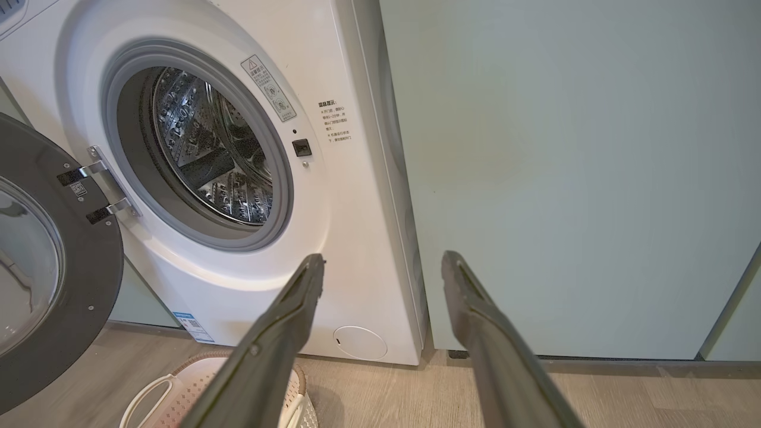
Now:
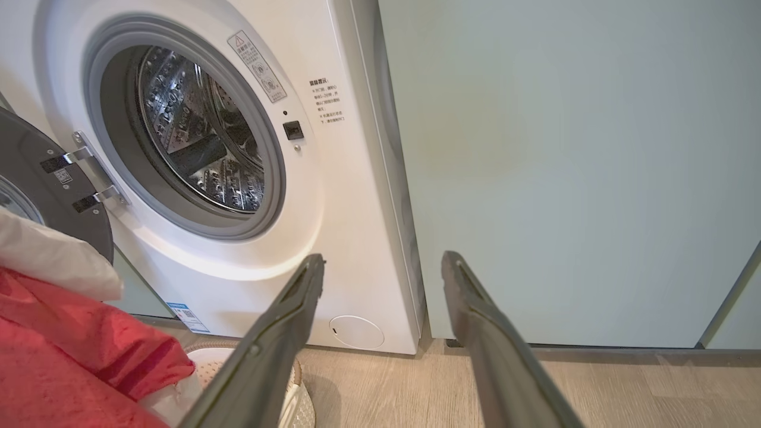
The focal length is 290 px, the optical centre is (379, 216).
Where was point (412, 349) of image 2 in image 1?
[415, 360]
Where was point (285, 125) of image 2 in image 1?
[294, 142]
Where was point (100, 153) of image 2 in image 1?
[114, 166]
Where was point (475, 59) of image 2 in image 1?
[475, 83]
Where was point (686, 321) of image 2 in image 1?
[684, 333]
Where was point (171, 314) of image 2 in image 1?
[177, 323]
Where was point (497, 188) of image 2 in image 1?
[496, 203]
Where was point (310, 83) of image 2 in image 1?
[319, 105]
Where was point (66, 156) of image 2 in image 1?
[82, 169]
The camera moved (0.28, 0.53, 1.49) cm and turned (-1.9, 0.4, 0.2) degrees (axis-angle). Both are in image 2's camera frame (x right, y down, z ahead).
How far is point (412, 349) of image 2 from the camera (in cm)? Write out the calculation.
Match in image 1: (415, 360)
Lens distortion: small
Corrected for the turn = (415, 360) rotated by (1.9, -0.4, -0.2) degrees = (413, 348)
Parallax in x = 413 - 412 = 1 px, too small to triangulate
Depth ≈ 56.1 cm
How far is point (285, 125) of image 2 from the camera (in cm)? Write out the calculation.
Match in image 1: (294, 142)
Lens distortion: small
Corrected for the turn = (294, 142) rotated by (1.9, -0.4, -0.2) degrees = (291, 132)
Parallax in y = 132 - 125 = 7 px, too small to triangulate
Depth ≈ 36.4 cm
